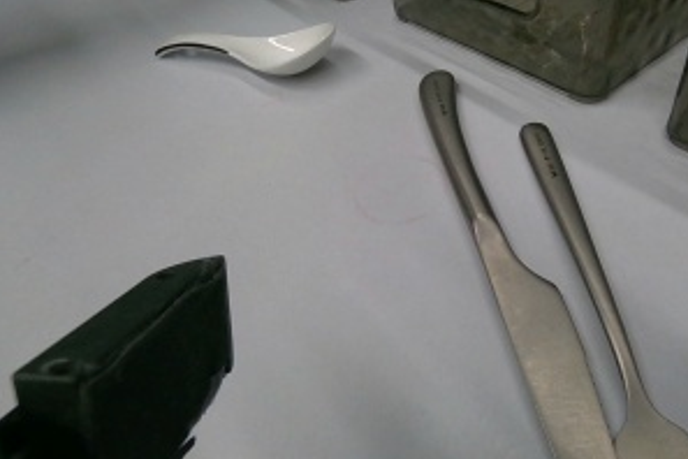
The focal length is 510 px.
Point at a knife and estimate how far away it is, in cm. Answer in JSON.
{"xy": [550, 351], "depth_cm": 15.3}
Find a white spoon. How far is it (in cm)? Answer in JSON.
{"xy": [279, 56], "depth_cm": 27.6}
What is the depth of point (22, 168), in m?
0.26
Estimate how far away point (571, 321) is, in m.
0.16
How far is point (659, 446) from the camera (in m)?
0.13
